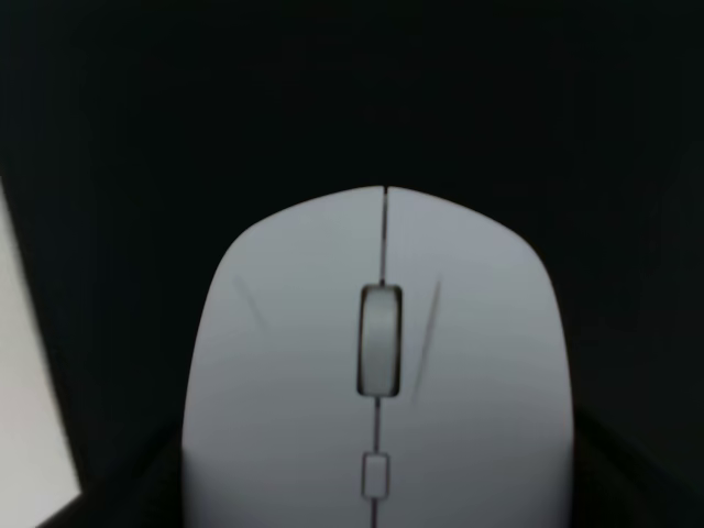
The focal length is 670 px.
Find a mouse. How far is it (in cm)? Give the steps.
Position in the image: (380, 376)
Edges: (193, 356), (567, 356)
Apparent span = 567 - 193 = 374 px
Real span ≈ 5.5 cm
Distance = focal length * real span / apparent span = 670 * 5.5 / 374 = 9.9 cm
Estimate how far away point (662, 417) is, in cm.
18.5
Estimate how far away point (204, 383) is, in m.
0.097
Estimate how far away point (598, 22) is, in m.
0.165
